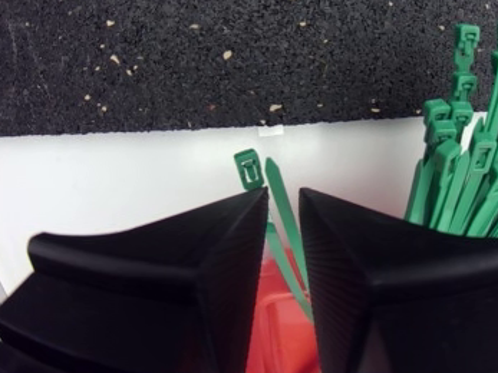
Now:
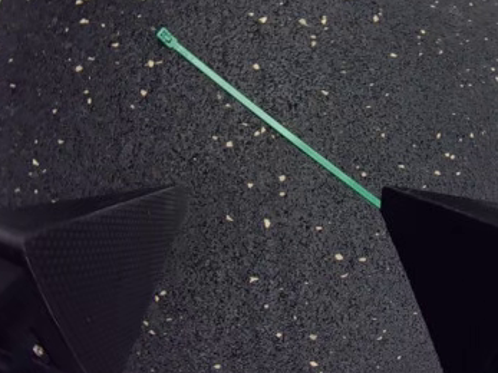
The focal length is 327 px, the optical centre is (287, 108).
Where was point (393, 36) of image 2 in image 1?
out of view
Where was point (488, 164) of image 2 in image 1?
out of view
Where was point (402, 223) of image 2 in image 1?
on the gripper
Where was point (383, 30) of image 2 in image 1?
out of view
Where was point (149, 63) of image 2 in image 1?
out of view
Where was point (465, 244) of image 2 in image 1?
on the gripper
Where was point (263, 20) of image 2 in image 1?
out of view
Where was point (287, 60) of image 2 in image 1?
out of view
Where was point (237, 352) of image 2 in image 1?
out of view
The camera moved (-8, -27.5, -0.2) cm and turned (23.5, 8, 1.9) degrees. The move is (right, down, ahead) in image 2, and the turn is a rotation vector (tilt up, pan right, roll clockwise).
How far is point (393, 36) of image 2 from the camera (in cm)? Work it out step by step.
Same point in image 1: out of view, so can't triangulate
Depth by eye ≈ 27.3 cm
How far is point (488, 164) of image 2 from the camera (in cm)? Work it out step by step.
Same point in image 1: out of view, so can't triangulate
Depth by eye ≈ 27.0 cm
